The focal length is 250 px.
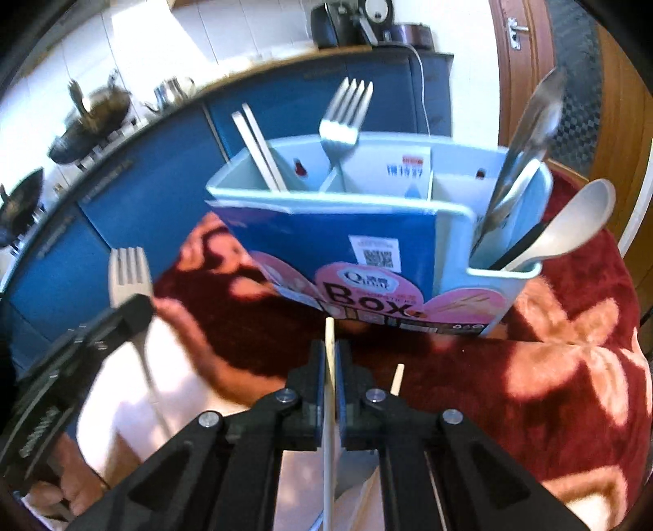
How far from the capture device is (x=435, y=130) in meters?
1.023

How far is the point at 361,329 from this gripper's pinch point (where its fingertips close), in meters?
0.053

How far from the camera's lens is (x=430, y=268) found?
0.102 m

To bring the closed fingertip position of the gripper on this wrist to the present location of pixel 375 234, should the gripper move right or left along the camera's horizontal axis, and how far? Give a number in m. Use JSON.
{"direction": "right", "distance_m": 0.018}

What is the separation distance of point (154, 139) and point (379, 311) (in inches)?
23.39

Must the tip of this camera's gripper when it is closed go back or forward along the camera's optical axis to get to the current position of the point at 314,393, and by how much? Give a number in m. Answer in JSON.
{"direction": "back", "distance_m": 0.049}

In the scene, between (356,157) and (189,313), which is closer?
(356,157)

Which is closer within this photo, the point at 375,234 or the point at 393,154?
the point at 375,234

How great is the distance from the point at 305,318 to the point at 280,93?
64.1cm

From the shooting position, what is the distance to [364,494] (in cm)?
10.3

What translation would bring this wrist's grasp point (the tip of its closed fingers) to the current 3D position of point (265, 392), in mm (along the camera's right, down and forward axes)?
(-43, 38, 28)

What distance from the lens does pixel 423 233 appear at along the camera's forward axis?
8.5 cm

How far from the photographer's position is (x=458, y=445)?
2.06 inches

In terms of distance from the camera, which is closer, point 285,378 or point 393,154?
point 393,154

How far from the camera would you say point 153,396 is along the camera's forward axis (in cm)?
17.0

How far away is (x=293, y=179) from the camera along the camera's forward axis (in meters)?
0.175

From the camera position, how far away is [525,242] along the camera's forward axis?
0.106 meters

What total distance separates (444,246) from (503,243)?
89 millimetres

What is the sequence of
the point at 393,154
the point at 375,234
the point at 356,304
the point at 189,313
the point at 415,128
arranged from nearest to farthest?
1. the point at 375,234
2. the point at 393,154
3. the point at 356,304
4. the point at 189,313
5. the point at 415,128

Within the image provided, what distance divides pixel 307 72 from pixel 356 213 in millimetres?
722

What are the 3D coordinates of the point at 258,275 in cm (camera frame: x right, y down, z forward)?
(-7.2, -0.9, 25.7)

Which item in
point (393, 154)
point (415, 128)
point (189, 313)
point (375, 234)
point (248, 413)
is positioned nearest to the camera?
point (248, 413)

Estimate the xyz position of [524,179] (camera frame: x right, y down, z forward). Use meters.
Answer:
(0.108, -0.057, 0.096)

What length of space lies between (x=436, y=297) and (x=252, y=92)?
0.653 m

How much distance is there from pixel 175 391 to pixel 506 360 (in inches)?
10.04

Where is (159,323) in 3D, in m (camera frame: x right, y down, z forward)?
(-0.182, 0.043, 0.226)

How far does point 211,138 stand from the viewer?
0.488m
